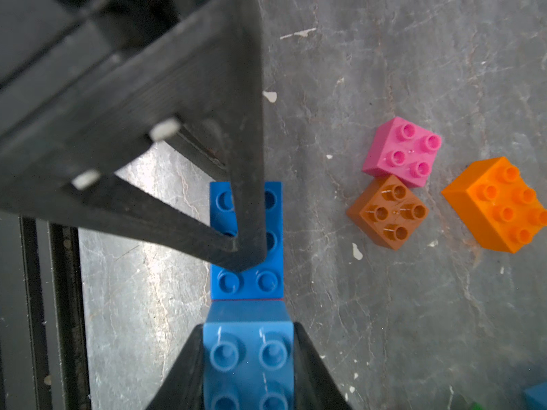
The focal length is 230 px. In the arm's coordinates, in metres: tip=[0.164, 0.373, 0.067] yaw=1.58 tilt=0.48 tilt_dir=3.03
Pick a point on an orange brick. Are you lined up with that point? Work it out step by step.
Orange brick: at (489, 195)
Where the gripper would land: (248, 335)
Error right in the image: about 0.150 m
Error up in the image: about 0.058 m
Image right, in the arm's axes = (cos(yaw), sin(yaw)) = (cos(1.58), sin(1.58)) = (-0.009, 1.000)
Image up, in the arm's axes = (-sin(yaw), cos(yaw)) = (-1.000, -0.009)
Move = error right * image right + error up * image up = 0.150 * (-0.009, 1.000) + 0.058 * (-1.000, -0.009) = (-0.059, 0.149) m
Goal = tip + move = (0.164, 0.373) + (-0.059, 0.149) = (0.105, 0.522) m
Length of the move = sqrt((-0.059)^2 + 0.149^2) = 0.160 m
Lined up (within 0.02 m)? 0.160 >= 0.02, so no
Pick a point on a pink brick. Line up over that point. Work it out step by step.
Pink brick: at (404, 148)
Where the gripper would land: (248, 335)
Error right in the image: about 0.097 m
Error up in the image: about 0.084 m
Image right, in the arm's axes = (cos(yaw), sin(yaw)) = (cos(1.58), sin(1.58)) = (-0.009, 1.000)
Image up, in the arm's axes = (-sin(yaw), cos(yaw)) = (-1.000, -0.009)
Move = error right * image right + error up * image up = 0.097 * (-0.009, 1.000) + 0.084 * (-1.000, -0.009) = (-0.085, 0.096) m
Goal = tip + move = (0.164, 0.373) + (-0.085, 0.096) = (0.079, 0.469) m
Length of the move = sqrt((-0.085)^2 + 0.096^2) = 0.128 m
Already lined up (within 0.02 m)? 0.128 >= 0.02, so no
